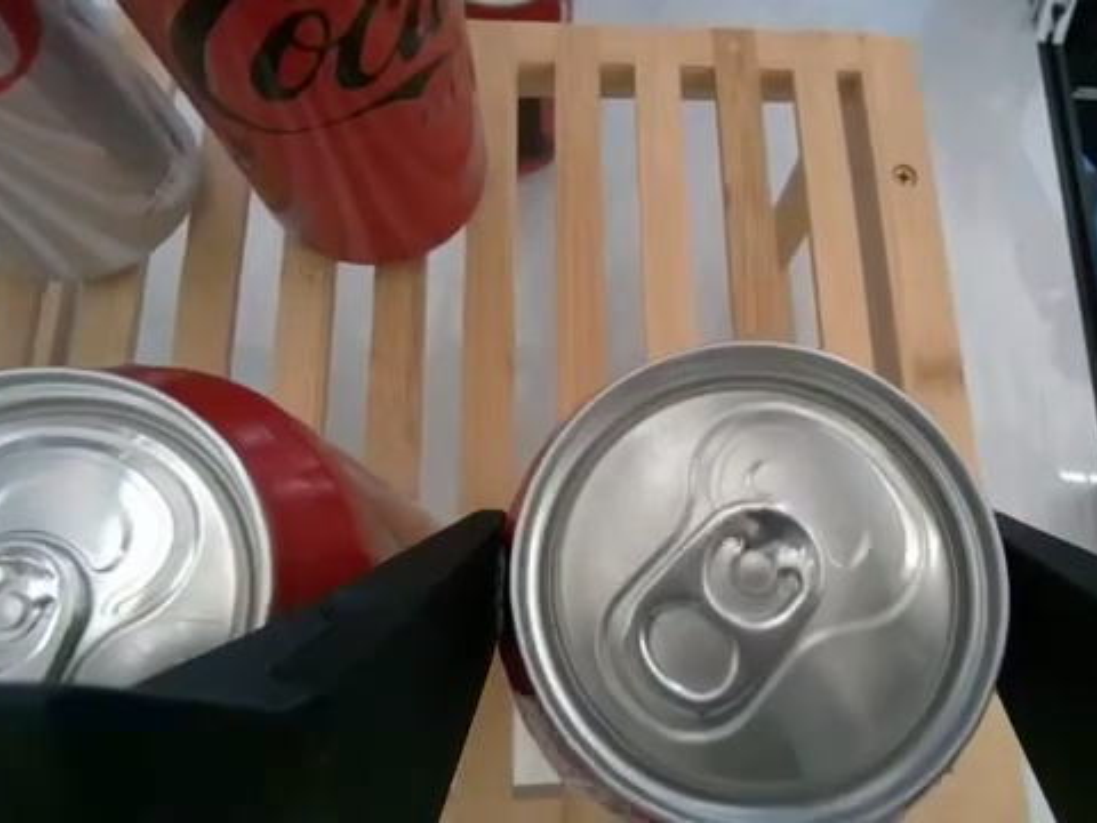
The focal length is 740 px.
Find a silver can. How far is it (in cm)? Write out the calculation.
Position in the image: (759, 570)
Opposite edges: (512, 578), (1003, 587)
Span in the image = sqrt((1003 - 512)^2 + (587 - 578)^2) = 491 px
Real span ≈ 5.8 cm
Distance = focal length * real span / span in the image = 740 * 5.8 / 491 = 8.7 cm
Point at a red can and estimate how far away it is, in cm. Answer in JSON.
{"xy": [327, 81], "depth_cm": 14.4}
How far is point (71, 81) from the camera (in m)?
0.160
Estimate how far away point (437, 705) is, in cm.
8.2
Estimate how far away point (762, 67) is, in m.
0.257
